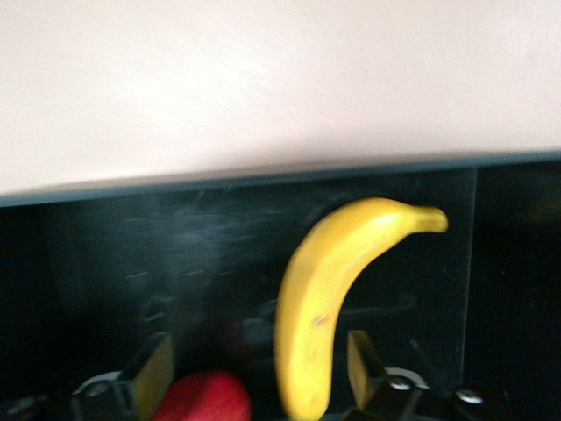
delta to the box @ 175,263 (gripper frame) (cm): 6.6 left, 2.0 up, 7.9 forward
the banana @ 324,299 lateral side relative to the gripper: right
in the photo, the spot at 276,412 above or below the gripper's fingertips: below
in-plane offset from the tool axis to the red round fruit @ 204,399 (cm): 4.3 left, 6.8 down
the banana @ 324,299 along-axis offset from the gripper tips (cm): 5.2
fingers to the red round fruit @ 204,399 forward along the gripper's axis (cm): 5.8
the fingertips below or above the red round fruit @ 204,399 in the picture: above
